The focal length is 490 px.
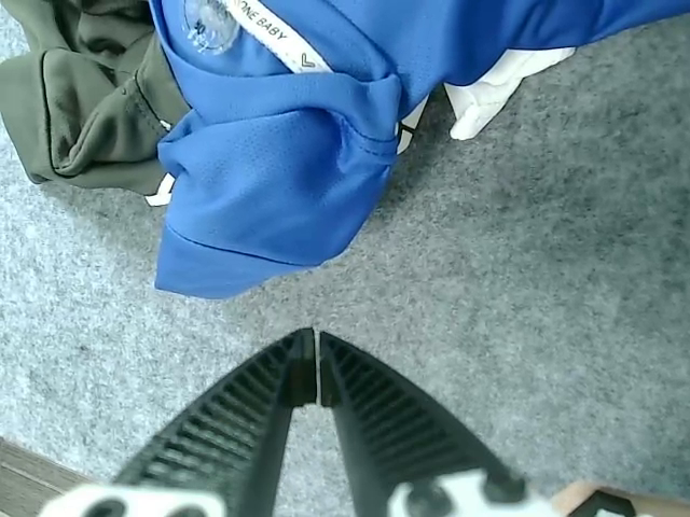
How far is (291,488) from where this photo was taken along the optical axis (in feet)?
0.83

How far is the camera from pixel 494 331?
0.22 m

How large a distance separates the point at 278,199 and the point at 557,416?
0.15m

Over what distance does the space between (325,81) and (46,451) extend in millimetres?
295

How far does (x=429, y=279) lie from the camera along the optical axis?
22.3 cm

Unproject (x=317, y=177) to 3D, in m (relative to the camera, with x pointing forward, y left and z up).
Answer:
(0.159, 0.008, 0.027)

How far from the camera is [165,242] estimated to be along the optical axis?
176 millimetres

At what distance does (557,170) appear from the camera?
0.20 metres

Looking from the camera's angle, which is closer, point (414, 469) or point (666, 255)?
point (414, 469)

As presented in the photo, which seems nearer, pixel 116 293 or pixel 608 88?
pixel 608 88

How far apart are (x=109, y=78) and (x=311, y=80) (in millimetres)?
128

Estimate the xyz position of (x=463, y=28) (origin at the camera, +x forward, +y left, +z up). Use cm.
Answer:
(15.8, -3.9, 7.5)

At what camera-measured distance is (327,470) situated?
9.66 inches

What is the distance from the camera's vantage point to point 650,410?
19.7 centimetres

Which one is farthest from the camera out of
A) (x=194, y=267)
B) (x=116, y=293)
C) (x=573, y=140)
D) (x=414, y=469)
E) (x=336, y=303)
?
(x=116, y=293)

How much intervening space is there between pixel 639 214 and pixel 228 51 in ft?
0.56

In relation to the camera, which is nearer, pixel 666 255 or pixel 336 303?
pixel 666 255

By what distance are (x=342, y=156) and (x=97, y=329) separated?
20.5 cm

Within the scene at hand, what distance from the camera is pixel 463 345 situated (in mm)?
220

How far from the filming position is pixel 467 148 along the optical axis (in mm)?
215

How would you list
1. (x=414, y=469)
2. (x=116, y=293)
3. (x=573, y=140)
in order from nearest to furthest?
(x=414, y=469)
(x=573, y=140)
(x=116, y=293)

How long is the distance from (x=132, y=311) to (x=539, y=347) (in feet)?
0.71

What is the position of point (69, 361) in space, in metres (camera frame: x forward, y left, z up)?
(0.295, 0.165, -0.062)
